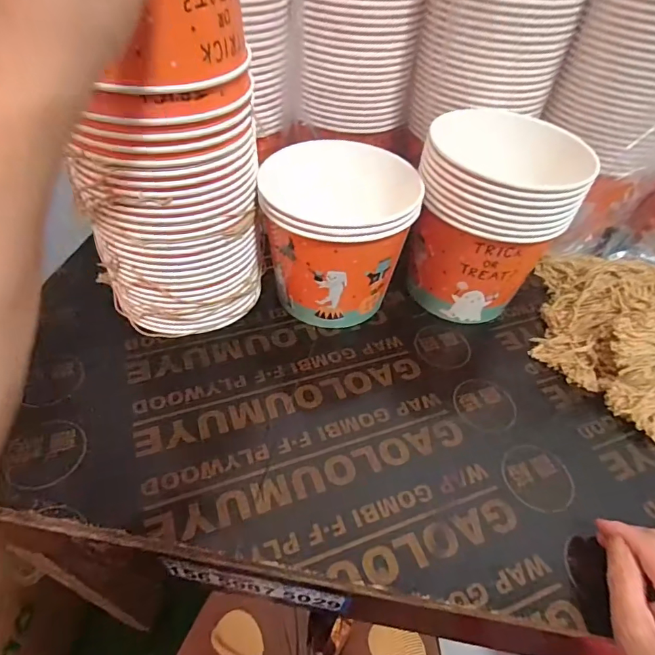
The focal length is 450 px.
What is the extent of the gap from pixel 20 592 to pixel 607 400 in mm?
930

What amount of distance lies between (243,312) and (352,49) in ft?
1.082

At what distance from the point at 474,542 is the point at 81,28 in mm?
416

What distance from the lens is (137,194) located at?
1.198 ft

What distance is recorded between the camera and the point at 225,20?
32.2cm

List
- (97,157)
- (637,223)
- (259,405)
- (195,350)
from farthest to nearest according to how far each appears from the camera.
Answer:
1. (637,223)
2. (195,350)
3. (259,405)
4. (97,157)

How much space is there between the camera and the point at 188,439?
0.403 m

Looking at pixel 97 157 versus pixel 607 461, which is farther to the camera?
pixel 607 461

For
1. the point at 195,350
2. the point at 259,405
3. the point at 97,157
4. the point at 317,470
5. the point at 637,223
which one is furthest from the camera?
the point at 637,223

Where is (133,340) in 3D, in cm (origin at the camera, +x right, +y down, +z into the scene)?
(-20.9, 1.4, 48.3)

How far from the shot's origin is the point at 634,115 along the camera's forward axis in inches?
18.81

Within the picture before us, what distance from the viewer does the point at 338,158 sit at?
0.482 metres

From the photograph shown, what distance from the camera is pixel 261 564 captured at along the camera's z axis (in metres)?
0.341

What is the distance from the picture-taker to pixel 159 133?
350 millimetres

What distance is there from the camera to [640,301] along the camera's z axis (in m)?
0.493

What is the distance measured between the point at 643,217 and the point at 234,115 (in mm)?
563

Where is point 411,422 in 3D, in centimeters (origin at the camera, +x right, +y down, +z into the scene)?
(8.1, 9.3, 43.5)

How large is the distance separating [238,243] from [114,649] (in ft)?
2.917

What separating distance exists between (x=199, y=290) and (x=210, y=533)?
0.741 ft

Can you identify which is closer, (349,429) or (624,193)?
(349,429)

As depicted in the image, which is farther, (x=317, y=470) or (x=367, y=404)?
(x=367, y=404)

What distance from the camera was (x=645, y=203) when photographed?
23.57 inches

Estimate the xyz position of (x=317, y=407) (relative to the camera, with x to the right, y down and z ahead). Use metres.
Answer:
(-0.010, 0.079, 0.440)
